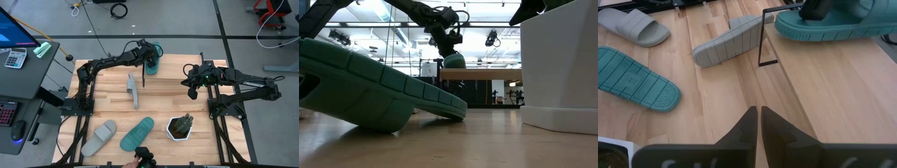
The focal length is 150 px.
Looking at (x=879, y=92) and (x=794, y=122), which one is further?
(x=794, y=122)

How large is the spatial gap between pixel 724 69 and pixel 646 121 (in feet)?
0.80

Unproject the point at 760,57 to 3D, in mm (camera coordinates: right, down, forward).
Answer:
(45, -84, 470)

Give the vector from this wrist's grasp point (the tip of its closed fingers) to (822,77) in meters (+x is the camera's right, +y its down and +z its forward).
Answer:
(0.119, -0.031, 0.149)

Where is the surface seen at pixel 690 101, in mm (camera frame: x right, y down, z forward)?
(-145, 43, 400)

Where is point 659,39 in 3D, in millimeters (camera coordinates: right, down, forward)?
(-288, -153, 498)

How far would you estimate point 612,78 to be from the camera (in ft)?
1.20

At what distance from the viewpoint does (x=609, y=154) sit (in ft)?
0.74

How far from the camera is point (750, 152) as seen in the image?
3.4 cm

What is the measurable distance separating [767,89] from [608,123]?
41.1 cm

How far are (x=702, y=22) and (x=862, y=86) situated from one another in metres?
0.53

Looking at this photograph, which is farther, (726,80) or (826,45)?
(726,80)

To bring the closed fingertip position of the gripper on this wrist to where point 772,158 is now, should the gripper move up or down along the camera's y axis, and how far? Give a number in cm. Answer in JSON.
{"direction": "down", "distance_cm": 2.0}

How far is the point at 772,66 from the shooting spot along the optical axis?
0.45m

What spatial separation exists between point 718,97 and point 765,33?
201 mm

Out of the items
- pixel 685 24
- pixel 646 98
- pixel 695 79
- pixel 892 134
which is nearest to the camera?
pixel 892 134

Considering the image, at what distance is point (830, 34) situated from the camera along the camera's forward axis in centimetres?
26.2

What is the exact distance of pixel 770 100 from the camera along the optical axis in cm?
39.7

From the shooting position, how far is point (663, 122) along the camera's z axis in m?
0.37

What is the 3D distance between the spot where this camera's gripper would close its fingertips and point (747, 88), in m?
0.31

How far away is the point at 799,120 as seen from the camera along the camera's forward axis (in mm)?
369

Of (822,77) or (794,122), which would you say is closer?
(822,77)

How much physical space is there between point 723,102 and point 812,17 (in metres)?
0.27

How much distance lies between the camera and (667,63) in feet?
1.53

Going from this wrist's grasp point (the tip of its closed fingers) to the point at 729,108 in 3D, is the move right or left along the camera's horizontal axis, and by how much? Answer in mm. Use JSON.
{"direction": "left", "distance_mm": 54}

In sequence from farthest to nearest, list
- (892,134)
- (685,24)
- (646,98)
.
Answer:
(685,24), (646,98), (892,134)

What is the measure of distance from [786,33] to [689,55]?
32.6 cm
